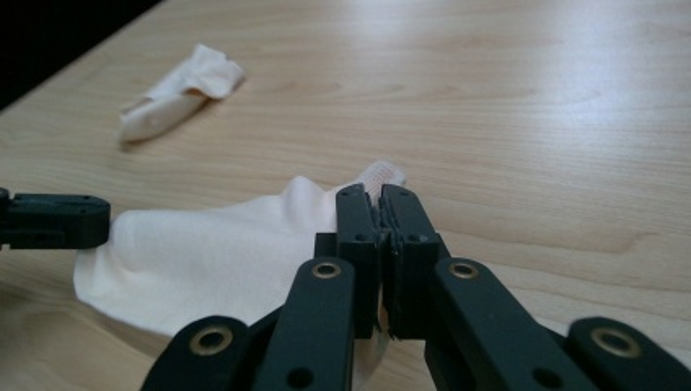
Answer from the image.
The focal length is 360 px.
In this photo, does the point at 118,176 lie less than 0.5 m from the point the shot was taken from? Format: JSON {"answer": true}
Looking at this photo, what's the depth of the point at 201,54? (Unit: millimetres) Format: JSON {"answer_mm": 336}
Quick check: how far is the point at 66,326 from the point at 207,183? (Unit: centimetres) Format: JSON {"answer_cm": 11}
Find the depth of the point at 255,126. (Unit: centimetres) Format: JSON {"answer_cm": 26}
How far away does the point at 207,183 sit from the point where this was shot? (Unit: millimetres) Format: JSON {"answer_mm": 233}
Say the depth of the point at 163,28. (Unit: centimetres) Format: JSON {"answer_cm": 48}
